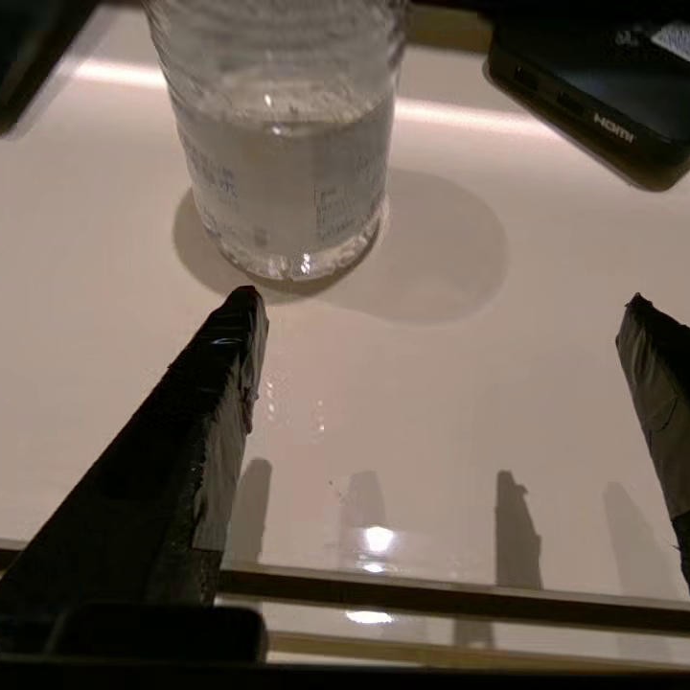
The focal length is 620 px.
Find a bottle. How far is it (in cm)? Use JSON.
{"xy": [281, 65], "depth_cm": 15.5}
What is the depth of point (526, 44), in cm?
27.1
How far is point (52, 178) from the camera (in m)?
0.23
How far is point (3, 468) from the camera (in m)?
0.18
